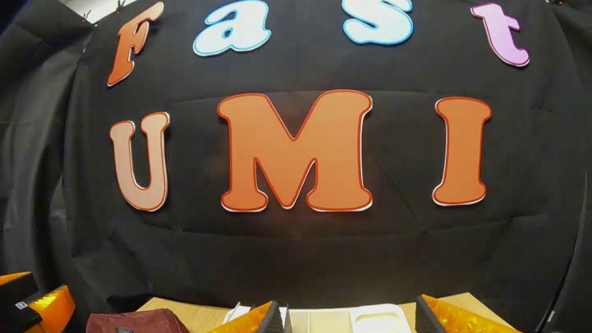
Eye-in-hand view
In this image, the depth of the surface at <449, 285> is roughly 0.641 m.
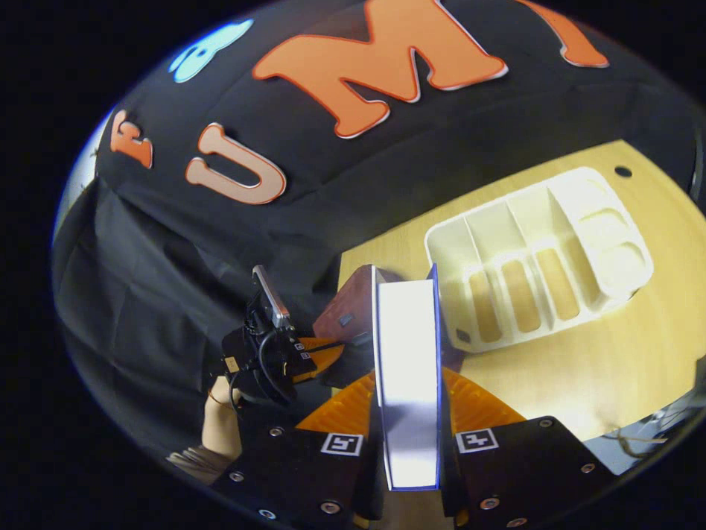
In this image, the depth of the book @ <406, 370> is roughly 0.119 m.
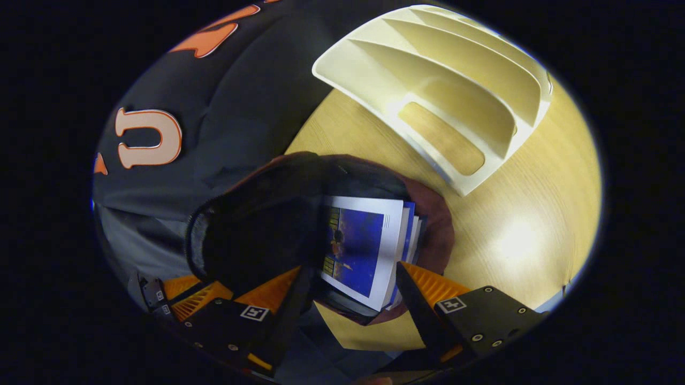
In this image, the depth of the books @ <364, 251> is roughly 0.196 m.
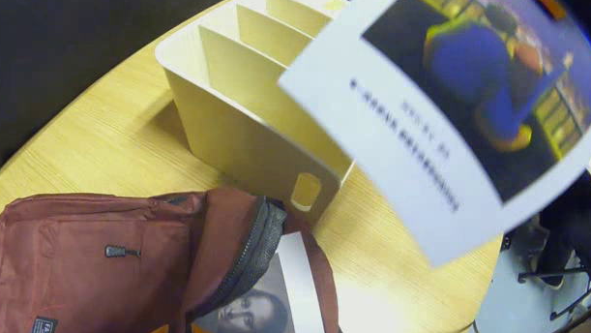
In this image, the depth of the schoolbag @ <94, 281> is roughly 0.219 m.
